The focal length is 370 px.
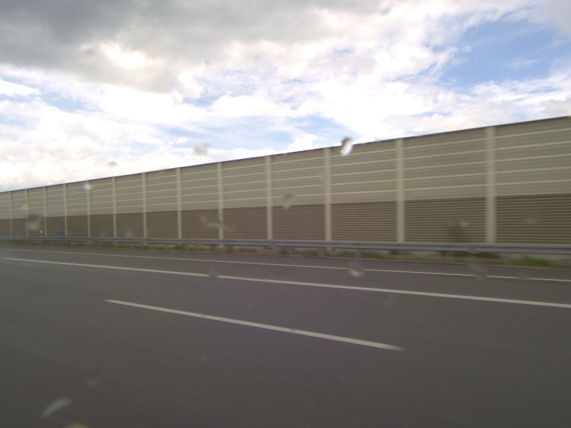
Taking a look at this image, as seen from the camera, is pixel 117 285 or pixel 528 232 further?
pixel 528 232

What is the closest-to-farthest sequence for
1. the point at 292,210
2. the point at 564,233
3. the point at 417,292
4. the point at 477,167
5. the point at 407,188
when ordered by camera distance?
the point at 417,292, the point at 564,233, the point at 477,167, the point at 407,188, the point at 292,210

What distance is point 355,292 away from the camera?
8282mm

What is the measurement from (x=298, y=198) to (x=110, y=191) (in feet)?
62.1

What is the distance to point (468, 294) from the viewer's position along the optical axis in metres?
7.81

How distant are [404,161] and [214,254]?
11.0 meters

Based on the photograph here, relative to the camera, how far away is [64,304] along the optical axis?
711 cm

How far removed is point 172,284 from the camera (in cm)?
971

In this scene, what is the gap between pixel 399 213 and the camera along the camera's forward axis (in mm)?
18320

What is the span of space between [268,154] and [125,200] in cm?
1507

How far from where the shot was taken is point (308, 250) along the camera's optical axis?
65.0 feet

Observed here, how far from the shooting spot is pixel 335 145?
20.2 m

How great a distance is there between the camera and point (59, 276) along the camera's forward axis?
1129cm

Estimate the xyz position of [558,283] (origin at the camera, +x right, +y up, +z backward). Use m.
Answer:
(6.99, -1.71, -9.23)

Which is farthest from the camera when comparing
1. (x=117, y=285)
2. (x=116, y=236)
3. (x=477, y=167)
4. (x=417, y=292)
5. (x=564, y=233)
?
(x=116, y=236)

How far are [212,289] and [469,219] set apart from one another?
12.9 metres

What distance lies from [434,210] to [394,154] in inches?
133

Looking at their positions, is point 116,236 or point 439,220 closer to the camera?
point 439,220

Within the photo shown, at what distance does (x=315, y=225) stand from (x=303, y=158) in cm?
386

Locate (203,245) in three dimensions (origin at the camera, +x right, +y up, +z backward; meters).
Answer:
(-5.77, -2.13, -25.73)

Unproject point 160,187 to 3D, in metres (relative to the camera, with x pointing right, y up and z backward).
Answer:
(-9.64, 1.98, -28.35)

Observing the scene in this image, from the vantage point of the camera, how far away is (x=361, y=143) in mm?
19561

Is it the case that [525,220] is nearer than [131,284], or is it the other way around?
[131,284]
